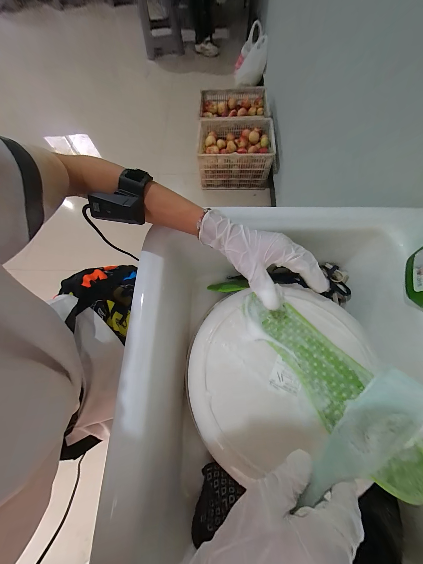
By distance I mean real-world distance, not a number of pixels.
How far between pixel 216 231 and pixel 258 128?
4.670ft

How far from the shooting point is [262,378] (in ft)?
0.827

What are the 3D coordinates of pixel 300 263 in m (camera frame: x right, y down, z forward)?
(0.114, -0.024, 0.240)

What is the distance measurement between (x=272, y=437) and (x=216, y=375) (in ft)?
0.309

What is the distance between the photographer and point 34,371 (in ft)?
0.704

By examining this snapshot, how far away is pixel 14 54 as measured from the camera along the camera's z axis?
44.2 cm

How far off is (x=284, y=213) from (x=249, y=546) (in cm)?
36.4

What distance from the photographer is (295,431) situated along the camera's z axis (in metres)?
0.218

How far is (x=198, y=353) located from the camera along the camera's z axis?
0.924 feet

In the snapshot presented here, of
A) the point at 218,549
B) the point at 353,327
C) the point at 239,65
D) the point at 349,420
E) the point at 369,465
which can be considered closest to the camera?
the point at 218,549

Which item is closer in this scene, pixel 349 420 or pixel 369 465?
pixel 369 465

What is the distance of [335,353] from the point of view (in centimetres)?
24.5

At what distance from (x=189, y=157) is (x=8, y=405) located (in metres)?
1.503

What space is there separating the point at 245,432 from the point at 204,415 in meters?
0.055

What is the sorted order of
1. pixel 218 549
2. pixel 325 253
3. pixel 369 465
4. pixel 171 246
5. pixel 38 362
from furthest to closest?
pixel 325 253, pixel 171 246, pixel 38 362, pixel 369 465, pixel 218 549

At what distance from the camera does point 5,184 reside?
18.3 cm

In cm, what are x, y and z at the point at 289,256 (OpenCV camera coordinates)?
(9.9, -3.2, 23.6)

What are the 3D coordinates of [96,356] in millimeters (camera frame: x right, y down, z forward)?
(-213, 138, 346)

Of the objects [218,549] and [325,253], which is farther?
[325,253]

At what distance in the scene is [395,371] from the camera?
18.7 centimetres

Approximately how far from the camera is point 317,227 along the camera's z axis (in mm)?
312

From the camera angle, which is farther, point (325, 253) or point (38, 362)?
point (325, 253)

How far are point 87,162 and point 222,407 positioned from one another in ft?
1.235
